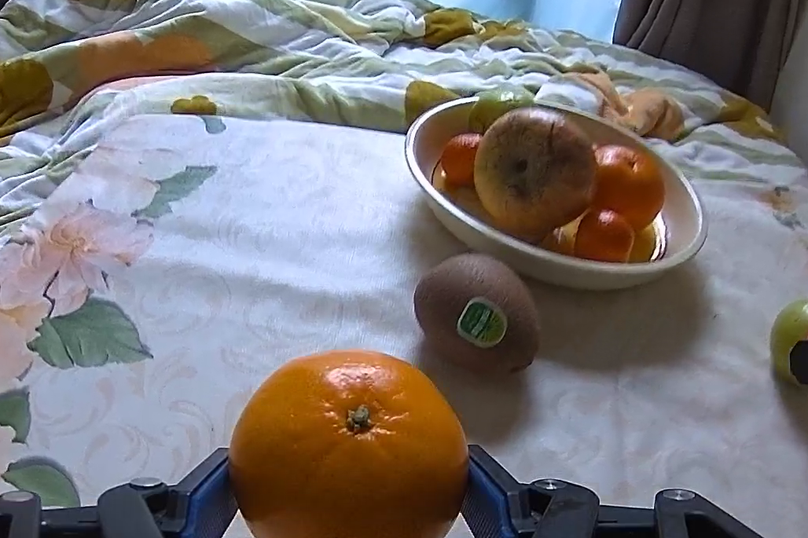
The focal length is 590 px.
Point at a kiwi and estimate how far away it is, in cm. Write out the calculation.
Position in the image: (473, 307)
Opposite edges: (449, 259), (507, 373)
Apparent span = sqrt((507 - 449)^2 + (373 - 259)^2) = 128 px
Actual span: about 5.8 cm
Depth = focal length * actual span / apparent span = 590 * 5.8 / 128 = 26.7 cm
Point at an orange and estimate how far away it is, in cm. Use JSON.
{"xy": [347, 463], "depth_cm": 11.3}
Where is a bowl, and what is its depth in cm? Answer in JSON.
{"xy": [683, 222], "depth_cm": 32.6}
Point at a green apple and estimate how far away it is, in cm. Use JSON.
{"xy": [796, 321], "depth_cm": 25.3}
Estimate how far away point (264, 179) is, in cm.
37.2
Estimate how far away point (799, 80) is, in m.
0.976
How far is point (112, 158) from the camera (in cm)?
38.6
